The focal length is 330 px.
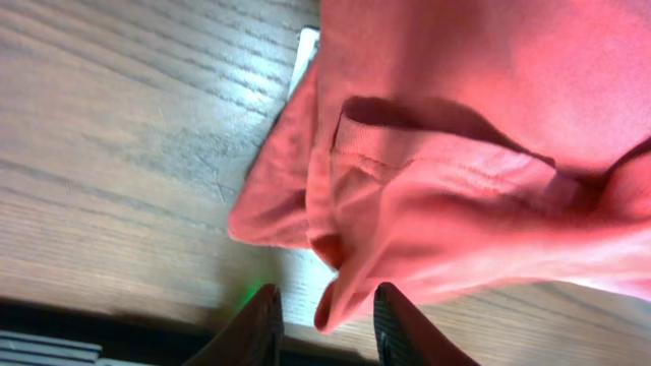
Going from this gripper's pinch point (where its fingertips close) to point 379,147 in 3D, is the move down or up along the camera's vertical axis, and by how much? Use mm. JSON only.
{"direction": "up", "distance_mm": 49}

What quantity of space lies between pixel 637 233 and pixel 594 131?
0.06m

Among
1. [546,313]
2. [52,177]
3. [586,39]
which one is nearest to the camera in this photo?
[586,39]

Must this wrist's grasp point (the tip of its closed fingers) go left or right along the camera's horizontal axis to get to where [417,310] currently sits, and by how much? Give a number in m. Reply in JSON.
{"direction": "right", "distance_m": 0.021}

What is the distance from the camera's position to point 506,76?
0.406 ft

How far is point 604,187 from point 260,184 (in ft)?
0.54

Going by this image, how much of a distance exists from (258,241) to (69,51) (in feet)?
0.40

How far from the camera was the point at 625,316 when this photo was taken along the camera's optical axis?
0.793ft

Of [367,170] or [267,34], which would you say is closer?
[267,34]

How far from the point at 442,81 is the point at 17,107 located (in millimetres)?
184

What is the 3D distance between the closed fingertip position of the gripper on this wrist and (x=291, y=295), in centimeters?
14.4

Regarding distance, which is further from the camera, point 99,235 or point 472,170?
point 99,235

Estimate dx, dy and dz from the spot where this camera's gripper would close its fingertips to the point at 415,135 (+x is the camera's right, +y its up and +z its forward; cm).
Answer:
(3.7, 5.3, 4.1)

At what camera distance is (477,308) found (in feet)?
0.78

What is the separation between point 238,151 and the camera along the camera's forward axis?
6.28 inches

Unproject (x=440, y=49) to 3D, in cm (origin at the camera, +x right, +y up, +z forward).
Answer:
(4.1, 4.9, 12.0)

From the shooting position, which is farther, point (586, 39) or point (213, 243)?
point (213, 243)

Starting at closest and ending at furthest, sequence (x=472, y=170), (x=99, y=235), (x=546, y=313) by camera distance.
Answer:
(x=472, y=170) < (x=99, y=235) < (x=546, y=313)

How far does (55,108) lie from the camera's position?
0.15m

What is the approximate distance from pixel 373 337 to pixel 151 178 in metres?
0.20

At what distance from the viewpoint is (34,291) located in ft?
0.76

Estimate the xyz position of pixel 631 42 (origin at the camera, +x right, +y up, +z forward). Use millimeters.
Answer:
(109, 51, 117)

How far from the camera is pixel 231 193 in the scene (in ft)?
0.58

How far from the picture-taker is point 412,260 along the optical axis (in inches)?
6.84

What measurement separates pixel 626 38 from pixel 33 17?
0.22 metres

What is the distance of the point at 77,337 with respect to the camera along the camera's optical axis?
24.9 centimetres

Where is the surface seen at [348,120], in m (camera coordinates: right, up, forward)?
(0.008, 0.026, 0.136)
